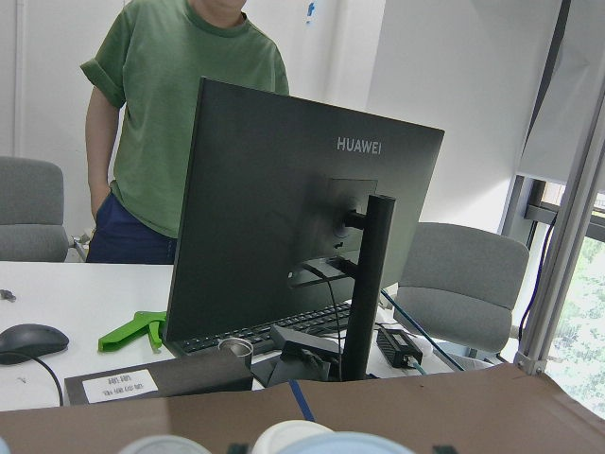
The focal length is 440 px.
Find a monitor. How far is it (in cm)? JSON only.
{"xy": [282, 165], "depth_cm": 55.2}
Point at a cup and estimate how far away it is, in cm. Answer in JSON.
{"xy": [242, 349], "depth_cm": 72.2}
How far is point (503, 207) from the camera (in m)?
2.263
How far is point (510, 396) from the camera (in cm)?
59.0
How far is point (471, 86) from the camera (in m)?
1.977
